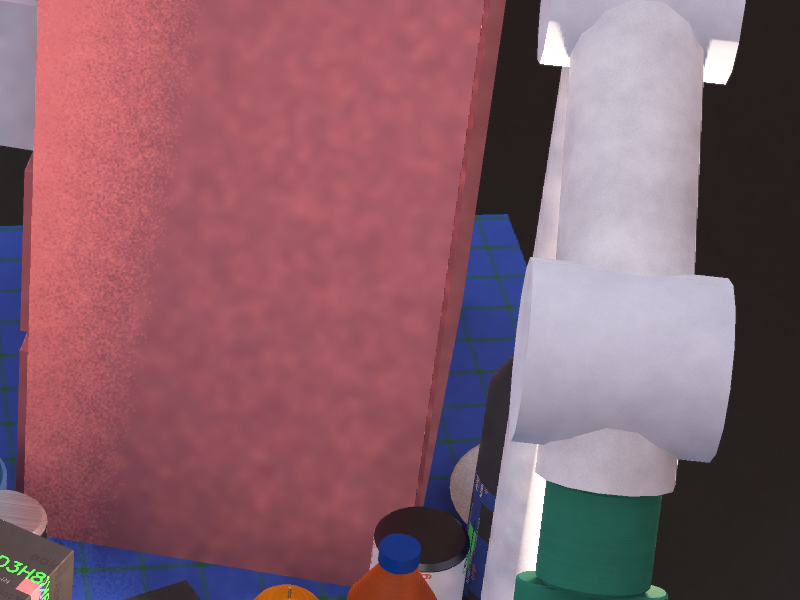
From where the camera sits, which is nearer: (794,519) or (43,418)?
(43,418)

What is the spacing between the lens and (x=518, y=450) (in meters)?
1.865

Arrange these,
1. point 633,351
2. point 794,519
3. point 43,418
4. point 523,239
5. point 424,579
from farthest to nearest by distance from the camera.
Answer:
point 523,239
point 794,519
point 43,418
point 424,579
point 633,351

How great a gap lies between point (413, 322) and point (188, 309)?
0.560 ft

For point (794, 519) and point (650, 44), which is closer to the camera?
point (650, 44)

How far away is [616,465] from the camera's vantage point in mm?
1565

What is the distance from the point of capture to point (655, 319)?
155.1cm

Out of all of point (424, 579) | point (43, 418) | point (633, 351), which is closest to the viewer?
point (633, 351)

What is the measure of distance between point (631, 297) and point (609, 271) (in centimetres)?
2.7

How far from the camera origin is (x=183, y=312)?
2108 millimetres

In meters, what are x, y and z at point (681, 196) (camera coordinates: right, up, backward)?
(0.162, 0.060, -1.610)

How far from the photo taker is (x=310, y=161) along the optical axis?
2.013 meters

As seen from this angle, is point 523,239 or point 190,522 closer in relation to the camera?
point 190,522

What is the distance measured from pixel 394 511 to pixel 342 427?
0.077 meters

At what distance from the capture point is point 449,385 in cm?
247.0

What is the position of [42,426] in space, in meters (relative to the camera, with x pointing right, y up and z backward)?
(-0.280, -0.099, -2.192)

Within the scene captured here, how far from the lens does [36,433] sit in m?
2.197

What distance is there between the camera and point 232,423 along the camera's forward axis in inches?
85.24

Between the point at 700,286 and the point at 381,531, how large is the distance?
624mm

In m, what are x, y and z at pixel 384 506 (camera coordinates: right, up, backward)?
(-0.012, -0.162, -2.194)

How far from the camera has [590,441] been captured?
1.565m

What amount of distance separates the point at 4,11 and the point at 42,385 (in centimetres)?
31.9

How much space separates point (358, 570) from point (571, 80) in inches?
26.80
